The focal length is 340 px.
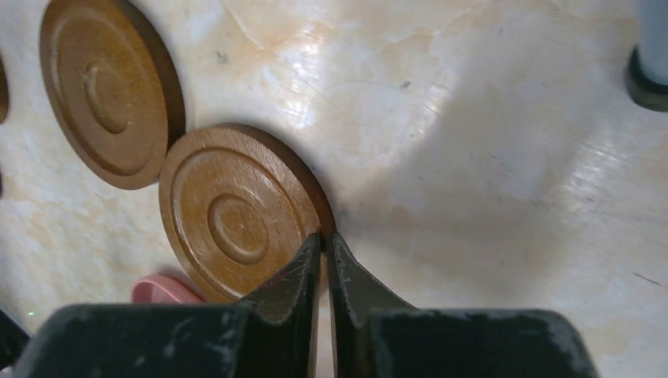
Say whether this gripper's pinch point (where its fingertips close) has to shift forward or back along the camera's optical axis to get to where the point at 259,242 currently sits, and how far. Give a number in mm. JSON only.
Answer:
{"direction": "forward", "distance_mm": 25}

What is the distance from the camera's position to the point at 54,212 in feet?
0.951

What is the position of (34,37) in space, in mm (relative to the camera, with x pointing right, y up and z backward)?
(-194, 99, -217)

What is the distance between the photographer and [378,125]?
13.4cm

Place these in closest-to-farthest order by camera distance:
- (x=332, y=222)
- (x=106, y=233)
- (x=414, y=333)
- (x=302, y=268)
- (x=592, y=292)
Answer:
(x=414, y=333)
(x=302, y=268)
(x=592, y=292)
(x=332, y=222)
(x=106, y=233)

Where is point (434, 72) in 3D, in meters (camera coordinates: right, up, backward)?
(0.035, 0.042, -0.118)

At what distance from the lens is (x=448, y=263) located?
141 millimetres

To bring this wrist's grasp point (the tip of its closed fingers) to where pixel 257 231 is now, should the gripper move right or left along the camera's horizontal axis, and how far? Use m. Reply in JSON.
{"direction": "left", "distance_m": 0.035}

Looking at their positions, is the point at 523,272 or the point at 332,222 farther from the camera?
the point at 332,222

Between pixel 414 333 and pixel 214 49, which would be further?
pixel 214 49

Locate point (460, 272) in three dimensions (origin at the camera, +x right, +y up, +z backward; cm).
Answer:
(5.2, -3.4, -14.0)

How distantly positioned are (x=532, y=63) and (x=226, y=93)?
127 millimetres

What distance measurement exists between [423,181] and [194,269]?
0.145 metres

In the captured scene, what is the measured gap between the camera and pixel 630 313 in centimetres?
11.6

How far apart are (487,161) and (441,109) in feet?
0.080

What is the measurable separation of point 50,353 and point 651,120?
139 millimetres

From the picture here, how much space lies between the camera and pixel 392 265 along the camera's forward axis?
0.503 ft

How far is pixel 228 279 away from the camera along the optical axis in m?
0.192

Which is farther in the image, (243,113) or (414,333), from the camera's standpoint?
(243,113)

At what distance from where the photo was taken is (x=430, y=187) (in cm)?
13.3

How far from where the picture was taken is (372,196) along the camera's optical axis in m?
0.146

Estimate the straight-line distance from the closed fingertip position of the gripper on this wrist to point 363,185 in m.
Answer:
0.028

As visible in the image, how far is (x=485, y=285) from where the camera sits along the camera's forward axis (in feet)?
0.447

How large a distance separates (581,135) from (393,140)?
0.201 ft

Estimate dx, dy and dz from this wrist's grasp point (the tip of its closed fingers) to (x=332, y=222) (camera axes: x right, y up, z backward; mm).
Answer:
(3, 6, -7)

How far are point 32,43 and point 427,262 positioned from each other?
27.9 cm

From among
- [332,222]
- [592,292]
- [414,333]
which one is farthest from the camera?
[332,222]
